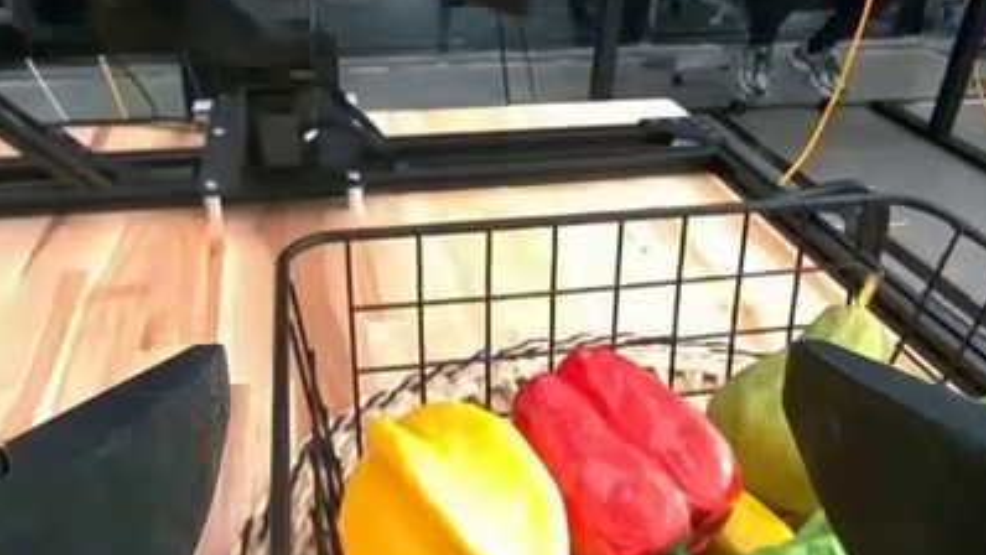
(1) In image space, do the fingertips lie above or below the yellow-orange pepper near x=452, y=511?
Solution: In the image, the fingertips are above the yellow-orange pepper near x=452, y=511.
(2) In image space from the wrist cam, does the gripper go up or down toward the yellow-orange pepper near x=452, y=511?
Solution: To line up on the yellow-orange pepper near x=452, y=511, the camera view shows the gripper should go down.
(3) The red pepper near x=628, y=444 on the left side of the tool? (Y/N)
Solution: N.
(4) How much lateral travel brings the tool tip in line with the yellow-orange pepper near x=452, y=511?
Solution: Centering the tool tip on the yellow-orange pepper near x=452, y=511 calls for a sideways translation of 0.9 cm to the left.
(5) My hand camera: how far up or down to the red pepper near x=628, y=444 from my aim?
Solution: The up/down move of the end effector in its own frame that lines it up with the red pepper near x=628, y=444 is 10.6 cm down.
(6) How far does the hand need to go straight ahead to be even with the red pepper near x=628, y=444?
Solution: Projected onto the approach axis, the distance from the fingertips to the red pepper near x=628, y=444 comes to 13.4 cm.
